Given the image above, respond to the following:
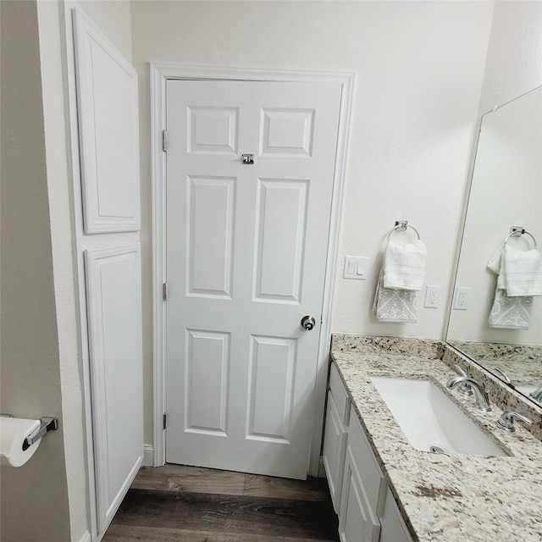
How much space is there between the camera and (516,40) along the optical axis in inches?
43.7

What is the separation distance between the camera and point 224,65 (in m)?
1.29

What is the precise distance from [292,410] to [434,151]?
1.52 m

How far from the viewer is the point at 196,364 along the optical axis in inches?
60.4

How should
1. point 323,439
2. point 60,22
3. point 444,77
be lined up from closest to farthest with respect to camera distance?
1. point 60,22
2. point 444,77
3. point 323,439

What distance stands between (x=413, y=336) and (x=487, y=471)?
78 cm

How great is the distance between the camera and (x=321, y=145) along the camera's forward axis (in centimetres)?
131

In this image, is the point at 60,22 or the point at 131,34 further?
the point at 131,34

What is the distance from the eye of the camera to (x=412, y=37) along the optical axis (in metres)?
1.25

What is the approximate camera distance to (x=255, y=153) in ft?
4.38

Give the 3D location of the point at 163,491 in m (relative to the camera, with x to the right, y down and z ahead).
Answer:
(-0.58, 1.19, 1.49)

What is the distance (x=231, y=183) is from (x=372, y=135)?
712mm

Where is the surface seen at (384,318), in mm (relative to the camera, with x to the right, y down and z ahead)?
(568, 234, 1380)

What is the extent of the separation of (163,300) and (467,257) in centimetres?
154

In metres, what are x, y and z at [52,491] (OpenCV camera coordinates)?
(-0.81, 0.81, 1.02)

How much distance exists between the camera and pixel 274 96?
1.29 m

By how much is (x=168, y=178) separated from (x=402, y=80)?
120 cm

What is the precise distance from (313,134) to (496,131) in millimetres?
777

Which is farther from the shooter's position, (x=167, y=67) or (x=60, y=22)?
(x=167, y=67)

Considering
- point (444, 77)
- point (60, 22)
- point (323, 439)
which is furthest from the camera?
point (323, 439)

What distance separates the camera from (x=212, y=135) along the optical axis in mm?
1335

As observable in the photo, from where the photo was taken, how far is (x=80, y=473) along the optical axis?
42.8 inches

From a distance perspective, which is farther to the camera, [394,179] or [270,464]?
[270,464]
